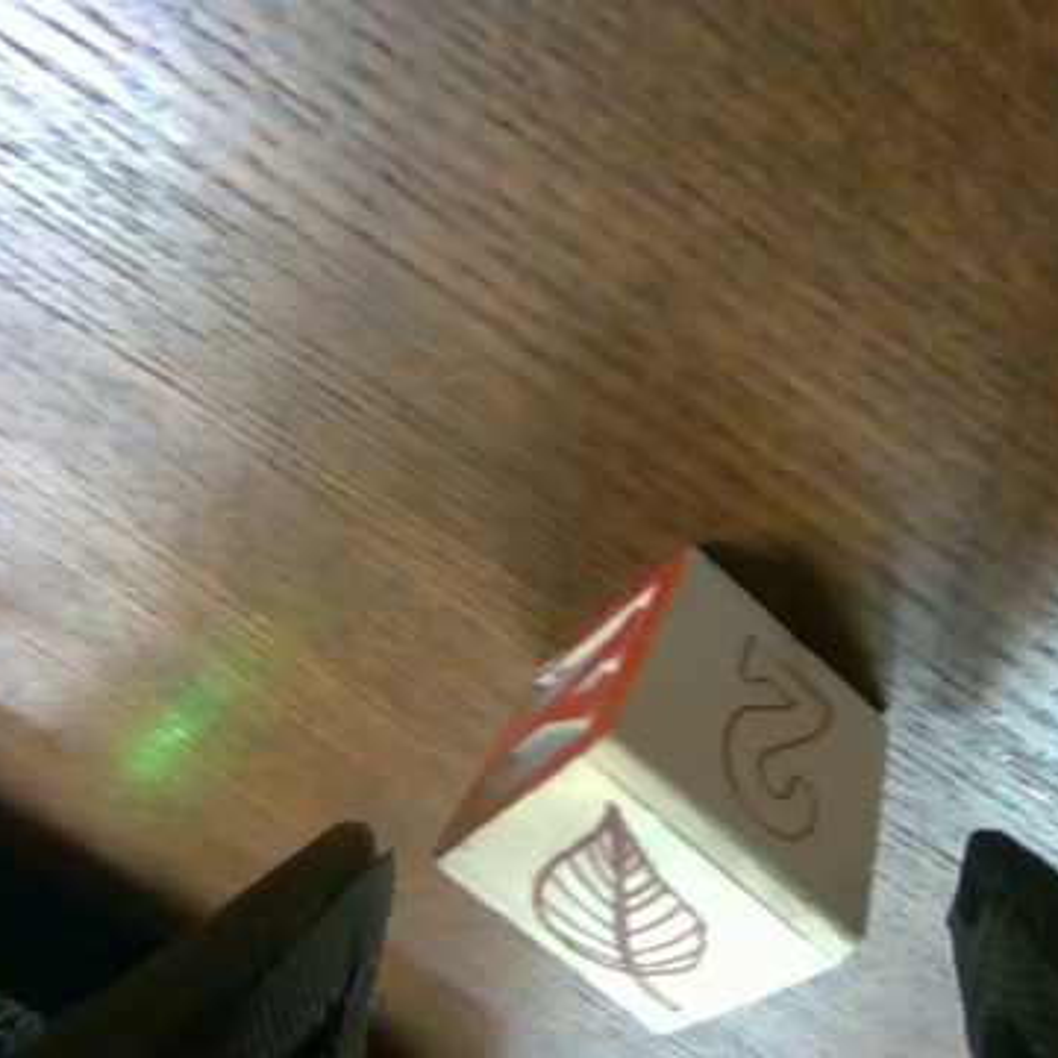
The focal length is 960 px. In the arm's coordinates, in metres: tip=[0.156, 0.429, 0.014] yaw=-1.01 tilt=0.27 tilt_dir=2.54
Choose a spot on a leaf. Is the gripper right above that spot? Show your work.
Leaf: pixel (618, 915)
Spot straight below the gripper: (662, 876)
Error right in the image ≈ -0.002 m
Error up in the image ≈ 0.005 m, after correcting for the viewing angle (in raw pixels, the point is below the landing spot)
Image right, in the arm's axes = (cos(yaw), sin(yaw)) = (cos(-1.01), sin(-1.01)) = (0.532, -0.847)
Image up, in the arm's axes = (-sin(yaw), cos(yaw)) = (0.847, 0.532)
Move = error right × image right + error up × image up = -0.002 × (0.532, -0.847) + 0.005 × (0.847, 0.532) = (0.003, 0.004) m
Target = tip + move = (0.156, 0.429) + (0.003, 0.004) = (0.159, 0.433) m
Distance to move = √(0.003² + 0.004²) = 0.005 m
Lined up (within 0.02 m)? 0.005 < 0.02, so yes
